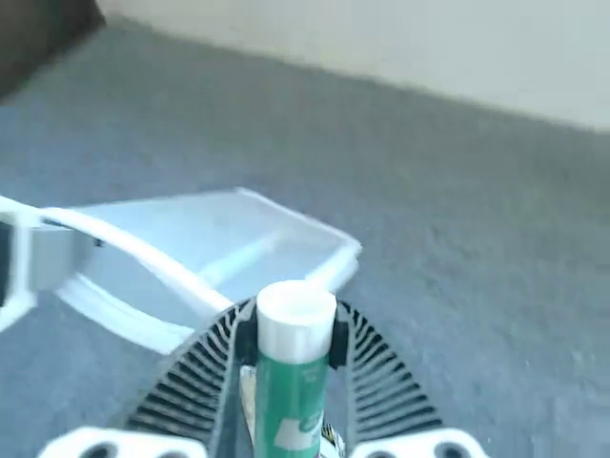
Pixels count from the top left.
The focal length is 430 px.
The range from the camera to pixel (562, 396) is 29.0cm.
When pixel (54, 316) and the green glue stick at (287, 391) are compared by camera distance, the farther is pixel (54, 316).
Pixel (162, 406) is at a depth of 8.4cm.
From the camera's viewpoint, the farther of pixel (132, 42) and pixel (367, 136) is pixel (132, 42).
Looking through the camera, pixel (487, 403) is about 29.3cm away.
As far as I can tell, pixel (459, 128) is 46.2cm from the camera.
As the crow flies, pixel (162, 406) to the green glue stick at (287, 391) is 4.2cm.
